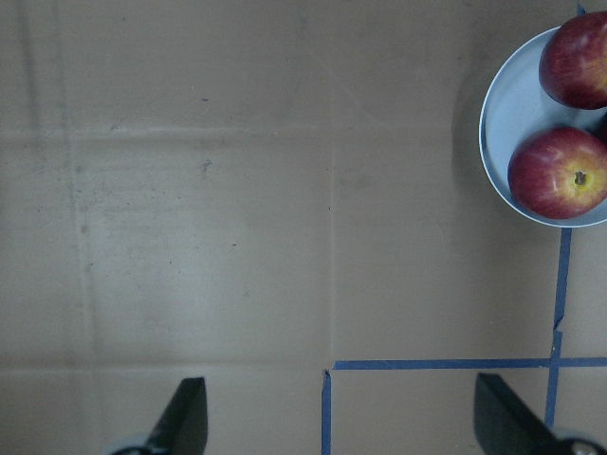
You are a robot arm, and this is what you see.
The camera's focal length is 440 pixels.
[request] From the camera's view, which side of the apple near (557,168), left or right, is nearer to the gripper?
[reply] Left.
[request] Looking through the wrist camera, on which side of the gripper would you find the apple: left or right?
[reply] Right.
